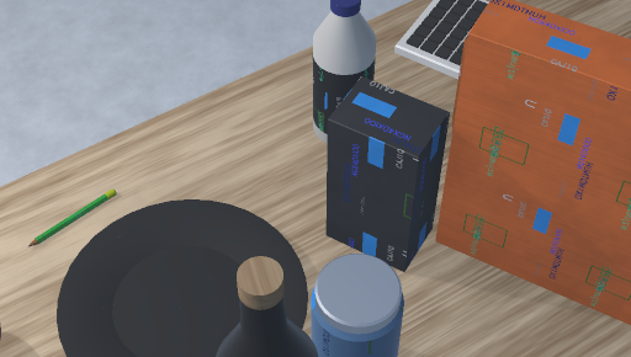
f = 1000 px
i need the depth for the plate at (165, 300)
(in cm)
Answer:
97.3 centimetres.
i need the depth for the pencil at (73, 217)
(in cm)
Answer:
103.3 centimetres.
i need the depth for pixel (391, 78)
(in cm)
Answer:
117.0 centimetres.
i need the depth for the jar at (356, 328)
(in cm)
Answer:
80.3 centimetres.
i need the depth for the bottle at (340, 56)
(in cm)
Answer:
100.1 centimetres.
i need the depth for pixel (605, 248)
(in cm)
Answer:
90.0 centimetres.
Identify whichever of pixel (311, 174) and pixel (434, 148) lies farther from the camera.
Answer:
Pixel (311, 174).
